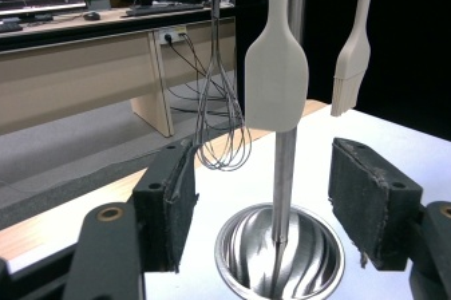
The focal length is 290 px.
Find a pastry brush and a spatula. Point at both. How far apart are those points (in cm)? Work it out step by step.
Pastry brush: at (352, 56), depth ≈ 18.5 cm
Spatula: at (276, 58), depth ≈ 17.3 cm
Offset in the image plane ≈ 5.1 cm
Depth offset = 18.5 − 17.3 = 1.2 cm
Total distance = √(offset in the image plane² + depth offset²) = √(5.1² + 1.2²) = 5.2 cm
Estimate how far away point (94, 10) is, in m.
1.857
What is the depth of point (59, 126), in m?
2.126
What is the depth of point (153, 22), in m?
1.097
